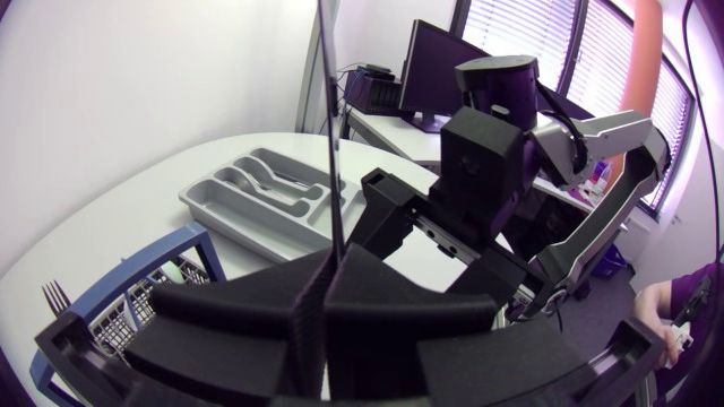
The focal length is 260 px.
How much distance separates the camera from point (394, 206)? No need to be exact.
~165 mm
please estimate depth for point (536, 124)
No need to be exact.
~163 mm
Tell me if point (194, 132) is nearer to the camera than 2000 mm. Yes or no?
yes
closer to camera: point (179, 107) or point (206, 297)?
point (206, 297)
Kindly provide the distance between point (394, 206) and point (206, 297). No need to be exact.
~137 mm
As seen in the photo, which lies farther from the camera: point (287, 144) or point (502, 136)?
point (287, 144)
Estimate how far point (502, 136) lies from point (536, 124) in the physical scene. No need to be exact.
~88 mm
